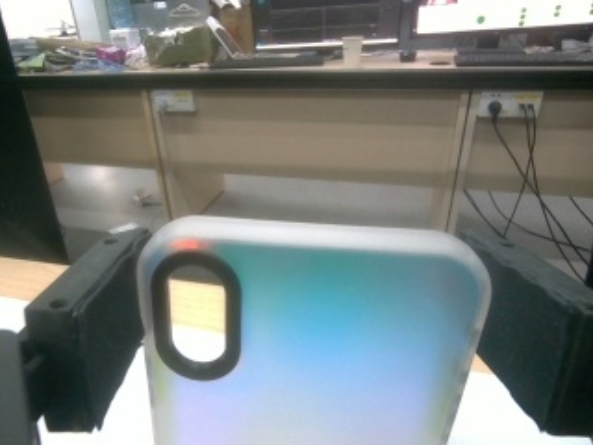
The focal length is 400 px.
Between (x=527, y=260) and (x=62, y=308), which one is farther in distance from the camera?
(x=527, y=260)

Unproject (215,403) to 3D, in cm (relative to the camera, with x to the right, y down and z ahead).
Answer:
(-1.6, 3.6, 7.9)

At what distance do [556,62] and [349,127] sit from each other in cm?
63.9

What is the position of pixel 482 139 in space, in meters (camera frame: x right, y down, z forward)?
(0.630, -0.281, 1.421)

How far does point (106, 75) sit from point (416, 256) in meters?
1.59

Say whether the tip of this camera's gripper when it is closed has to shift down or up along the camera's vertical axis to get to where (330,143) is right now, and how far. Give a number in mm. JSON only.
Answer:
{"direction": "up", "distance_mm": 308}

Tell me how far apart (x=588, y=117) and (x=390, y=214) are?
935 millimetres

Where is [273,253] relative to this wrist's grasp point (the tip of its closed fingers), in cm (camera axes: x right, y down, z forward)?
(-0.4, -0.2, -4.5)

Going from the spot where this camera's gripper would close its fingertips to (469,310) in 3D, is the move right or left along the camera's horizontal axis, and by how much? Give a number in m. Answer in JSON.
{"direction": "right", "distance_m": 0.030}

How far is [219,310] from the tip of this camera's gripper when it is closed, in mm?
358

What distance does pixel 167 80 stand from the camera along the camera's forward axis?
1.40 meters

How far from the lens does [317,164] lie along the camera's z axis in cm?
161.3

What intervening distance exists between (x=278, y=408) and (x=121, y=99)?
177.1 centimetres

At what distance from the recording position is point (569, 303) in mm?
67

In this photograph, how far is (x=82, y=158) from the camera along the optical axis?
5.866 feet

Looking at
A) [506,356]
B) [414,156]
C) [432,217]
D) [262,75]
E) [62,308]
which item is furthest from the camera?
[432,217]

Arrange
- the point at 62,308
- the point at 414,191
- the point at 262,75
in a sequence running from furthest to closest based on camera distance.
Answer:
the point at 414,191 → the point at 262,75 → the point at 62,308

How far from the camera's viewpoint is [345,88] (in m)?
1.32

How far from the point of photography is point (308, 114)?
4.952 ft

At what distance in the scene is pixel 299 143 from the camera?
1.58 metres

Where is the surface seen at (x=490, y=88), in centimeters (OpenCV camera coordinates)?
(57.3, -40.0, 124.3)

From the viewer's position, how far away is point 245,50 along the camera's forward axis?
5.738ft

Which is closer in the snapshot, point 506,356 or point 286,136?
point 506,356

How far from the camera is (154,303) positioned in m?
0.07

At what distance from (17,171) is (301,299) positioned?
5.042 feet

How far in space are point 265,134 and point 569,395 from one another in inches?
61.75
